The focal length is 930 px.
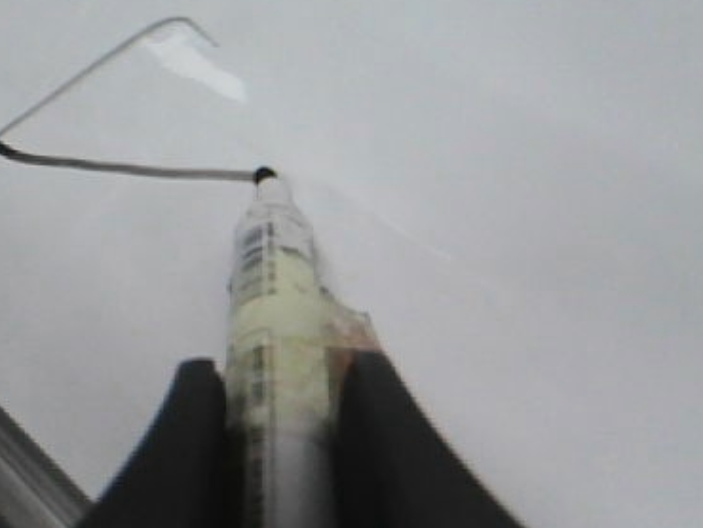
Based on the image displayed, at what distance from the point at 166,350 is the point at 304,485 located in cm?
11.5

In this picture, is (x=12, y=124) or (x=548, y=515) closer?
(x=548, y=515)

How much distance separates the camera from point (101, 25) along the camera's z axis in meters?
0.211

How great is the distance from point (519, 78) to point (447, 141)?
0.059ft

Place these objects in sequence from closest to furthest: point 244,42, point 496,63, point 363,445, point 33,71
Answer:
point 363,445 → point 496,63 → point 244,42 → point 33,71

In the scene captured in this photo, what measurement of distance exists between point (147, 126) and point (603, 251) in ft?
0.338

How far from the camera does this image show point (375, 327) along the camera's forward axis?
0.191 meters

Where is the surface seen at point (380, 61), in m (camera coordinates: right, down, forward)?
(0.006, -0.041, 0.185)

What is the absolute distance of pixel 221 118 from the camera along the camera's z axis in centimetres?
20.1

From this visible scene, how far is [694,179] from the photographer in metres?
0.165

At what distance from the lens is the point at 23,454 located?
0.221 m

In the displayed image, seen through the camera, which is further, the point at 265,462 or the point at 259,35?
the point at 259,35

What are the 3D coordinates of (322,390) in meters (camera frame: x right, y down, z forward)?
(-0.004, 0.015, 0.115)

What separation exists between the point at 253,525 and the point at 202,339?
0.112 m

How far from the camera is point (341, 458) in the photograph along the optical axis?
108mm

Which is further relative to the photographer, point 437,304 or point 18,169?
point 18,169

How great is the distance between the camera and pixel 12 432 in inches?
8.78

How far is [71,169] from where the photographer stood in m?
0.217

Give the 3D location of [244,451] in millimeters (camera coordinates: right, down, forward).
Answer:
(-12, 21, 106)

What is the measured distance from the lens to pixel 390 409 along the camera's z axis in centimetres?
10.1

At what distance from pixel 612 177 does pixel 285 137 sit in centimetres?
6.6

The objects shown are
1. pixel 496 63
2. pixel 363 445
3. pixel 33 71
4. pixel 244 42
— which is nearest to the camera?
pixel 363 445

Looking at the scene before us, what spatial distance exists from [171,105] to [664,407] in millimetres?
118
